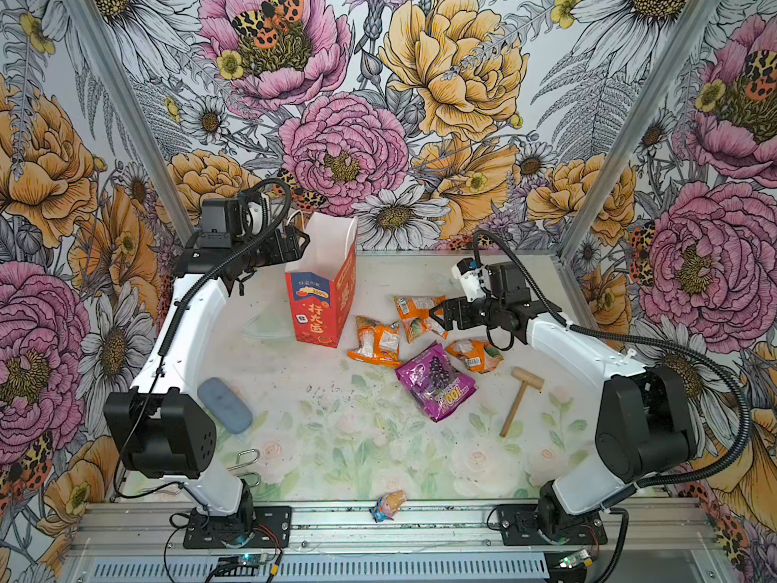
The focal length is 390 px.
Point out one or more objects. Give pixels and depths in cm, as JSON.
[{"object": "wooden mallet", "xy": [528, 378], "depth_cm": 94.2}, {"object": "blue grey oval sponge", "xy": [237, 417], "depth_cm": 87.9}]
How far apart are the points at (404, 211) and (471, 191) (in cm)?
20.1
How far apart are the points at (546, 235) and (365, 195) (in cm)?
60.0
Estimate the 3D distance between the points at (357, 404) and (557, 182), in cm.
81.8
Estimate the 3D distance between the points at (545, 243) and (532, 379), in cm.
52.6
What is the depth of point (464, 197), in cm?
112.3
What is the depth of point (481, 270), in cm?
80.5
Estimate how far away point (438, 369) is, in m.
0.879
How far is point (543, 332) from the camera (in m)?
0.613
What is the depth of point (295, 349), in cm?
101.2
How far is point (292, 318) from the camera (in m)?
0.950
